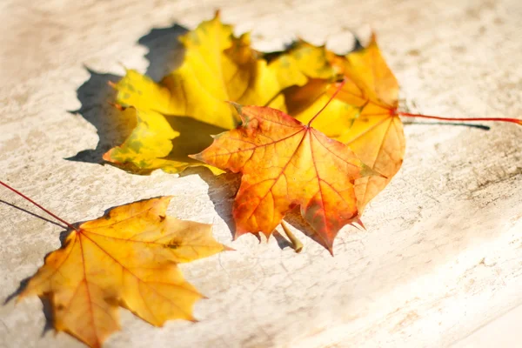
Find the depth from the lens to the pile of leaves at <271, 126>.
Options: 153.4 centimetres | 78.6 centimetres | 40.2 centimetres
40.2 centimetres

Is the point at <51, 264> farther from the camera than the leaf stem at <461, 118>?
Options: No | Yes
No

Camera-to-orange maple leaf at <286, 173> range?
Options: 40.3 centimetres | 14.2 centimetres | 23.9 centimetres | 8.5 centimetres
40.3 centimetres

